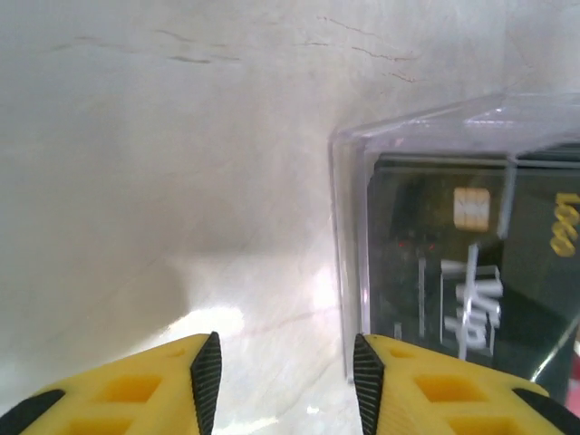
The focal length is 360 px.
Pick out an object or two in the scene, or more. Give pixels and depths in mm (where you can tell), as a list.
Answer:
- clear case (349, 271)
- black card (453, 271): 105 mm

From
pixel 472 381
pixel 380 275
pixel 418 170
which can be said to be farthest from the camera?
pixel 380 275

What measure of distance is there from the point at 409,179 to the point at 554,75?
0.126 m

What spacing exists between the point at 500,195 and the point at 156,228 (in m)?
0.088

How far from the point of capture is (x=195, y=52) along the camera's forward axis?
0.084m

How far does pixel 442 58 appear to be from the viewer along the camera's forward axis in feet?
0.416

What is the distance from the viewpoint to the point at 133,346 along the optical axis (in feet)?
0.317

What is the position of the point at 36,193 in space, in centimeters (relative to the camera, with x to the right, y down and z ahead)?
(-5.3, -0.5, 7.5)

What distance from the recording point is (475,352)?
0.111 metres

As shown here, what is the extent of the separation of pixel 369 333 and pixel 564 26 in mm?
164

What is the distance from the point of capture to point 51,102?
72mm

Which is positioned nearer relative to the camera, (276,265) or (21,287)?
(21,287)

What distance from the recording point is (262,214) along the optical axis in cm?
10.6

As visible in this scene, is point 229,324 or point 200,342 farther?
point 229,324

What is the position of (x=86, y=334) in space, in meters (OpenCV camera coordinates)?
(-0.050, 0.029, 0.089)

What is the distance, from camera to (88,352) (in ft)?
0.296

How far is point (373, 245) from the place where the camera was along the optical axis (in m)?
0.120
